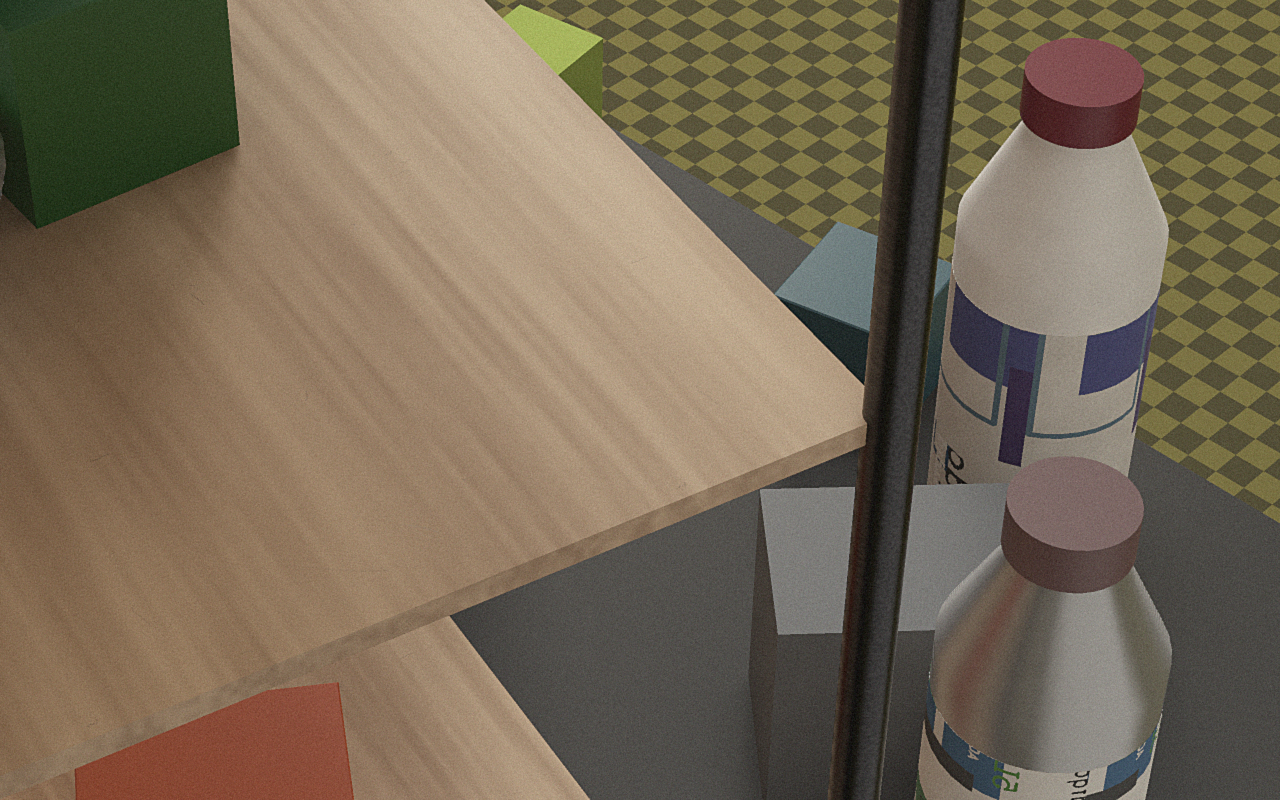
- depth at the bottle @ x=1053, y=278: 76.1 centimeters.
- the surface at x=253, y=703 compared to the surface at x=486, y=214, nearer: The surface at x=486, y=214.
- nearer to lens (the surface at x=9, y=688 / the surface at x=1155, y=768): The surface at x=9, y=688.
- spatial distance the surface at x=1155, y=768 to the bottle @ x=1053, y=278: 13.4 centimeters.
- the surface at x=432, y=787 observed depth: 77.0 centimeters.
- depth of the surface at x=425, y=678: 79.9 centimeters.
